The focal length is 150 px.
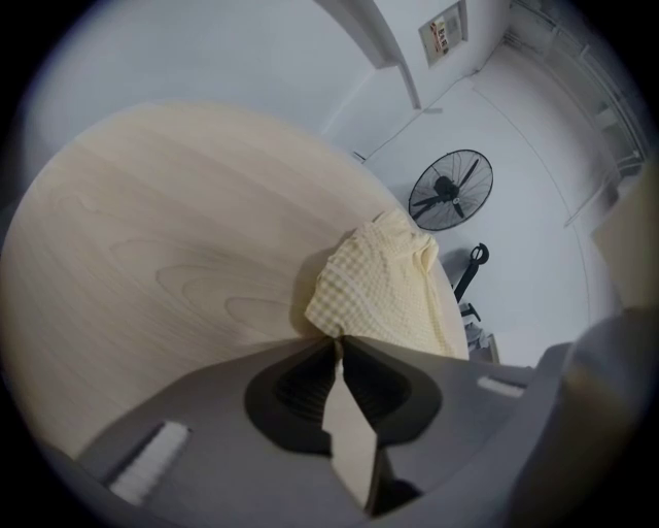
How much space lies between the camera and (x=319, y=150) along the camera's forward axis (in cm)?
38.1

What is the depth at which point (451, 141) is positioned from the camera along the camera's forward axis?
1.006 m

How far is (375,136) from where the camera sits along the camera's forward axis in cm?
116.8

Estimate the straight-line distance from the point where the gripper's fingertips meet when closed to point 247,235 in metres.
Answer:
0.109

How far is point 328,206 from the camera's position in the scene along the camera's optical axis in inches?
8.97

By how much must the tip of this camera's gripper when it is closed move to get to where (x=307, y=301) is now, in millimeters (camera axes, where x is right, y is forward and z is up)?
(-29, 19, 19)

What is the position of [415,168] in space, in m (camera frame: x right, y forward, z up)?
(0.820, 1.287, 0.917)

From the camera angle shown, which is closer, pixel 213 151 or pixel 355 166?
pixel 213 151

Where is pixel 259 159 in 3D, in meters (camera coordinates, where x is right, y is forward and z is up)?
(-0.105, 0.190, 0.149)

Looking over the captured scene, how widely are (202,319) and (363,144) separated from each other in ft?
5.381

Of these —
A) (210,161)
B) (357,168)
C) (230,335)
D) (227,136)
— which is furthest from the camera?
(357,168)

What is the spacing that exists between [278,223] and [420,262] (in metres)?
0.300

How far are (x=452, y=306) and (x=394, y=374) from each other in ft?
1.489

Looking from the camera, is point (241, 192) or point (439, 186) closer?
point (241, 192)

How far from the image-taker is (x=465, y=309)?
4.522 ft

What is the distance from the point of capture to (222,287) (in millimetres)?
89

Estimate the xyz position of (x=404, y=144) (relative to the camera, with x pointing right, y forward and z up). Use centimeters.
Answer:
(70.4, 122.6, 114.3)

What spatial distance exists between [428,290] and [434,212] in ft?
4.066

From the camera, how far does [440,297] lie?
1.115 ft

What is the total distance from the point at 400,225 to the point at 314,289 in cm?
25.8

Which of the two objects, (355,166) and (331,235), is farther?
(355,166)

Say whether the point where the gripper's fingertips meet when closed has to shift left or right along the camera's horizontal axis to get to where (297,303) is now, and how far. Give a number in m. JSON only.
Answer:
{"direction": "left", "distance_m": 0.036}

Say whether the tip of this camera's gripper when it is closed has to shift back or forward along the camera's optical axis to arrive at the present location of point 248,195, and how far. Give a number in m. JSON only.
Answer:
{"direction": "forward", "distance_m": 0.034}

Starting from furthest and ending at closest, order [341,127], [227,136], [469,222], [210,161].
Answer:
1. [469,222]
2. [341,127]
3. [227,136]
4. [210,161]

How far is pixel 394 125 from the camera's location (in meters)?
1.104

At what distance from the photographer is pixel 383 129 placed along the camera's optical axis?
1117 mm

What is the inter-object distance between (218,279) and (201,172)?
12.3 centimetres
